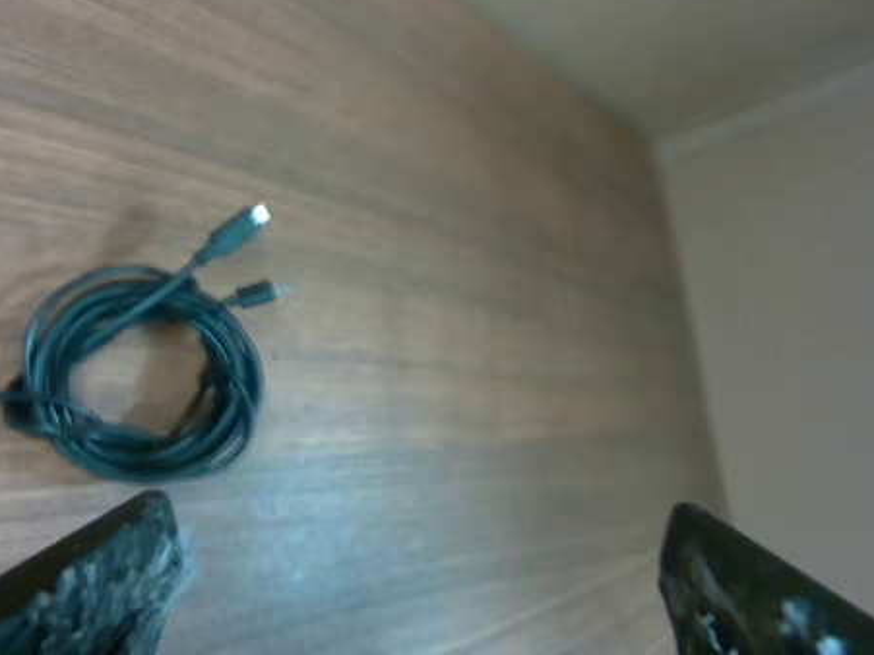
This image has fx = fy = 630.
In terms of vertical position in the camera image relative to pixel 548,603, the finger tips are further up.
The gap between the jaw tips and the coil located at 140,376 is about 22.0 centimetres.
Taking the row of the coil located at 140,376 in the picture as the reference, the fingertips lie below it.
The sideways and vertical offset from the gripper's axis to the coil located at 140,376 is 12.6 centimetres to the left and 7.6 centimetres down.
